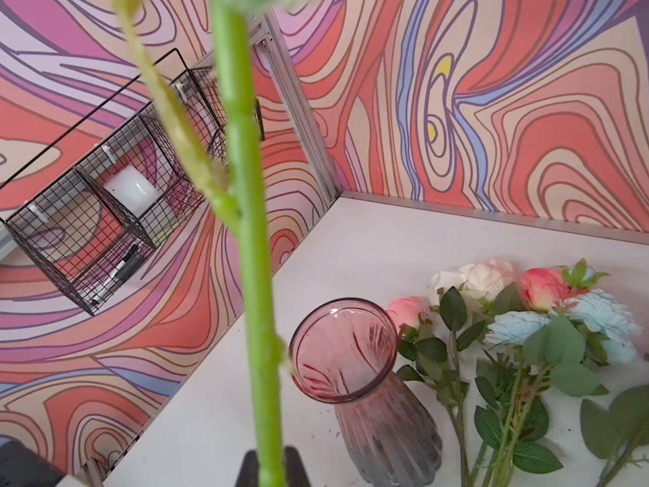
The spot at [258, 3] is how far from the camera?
0.06 meters.
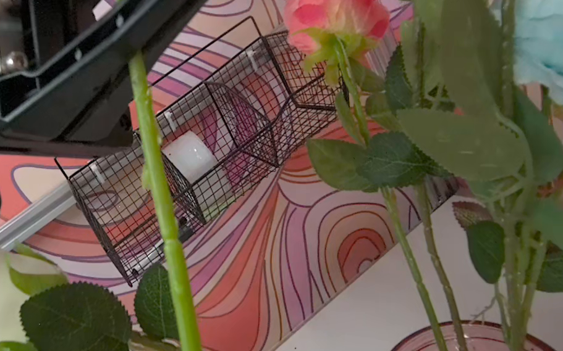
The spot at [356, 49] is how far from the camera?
0.36 meters.
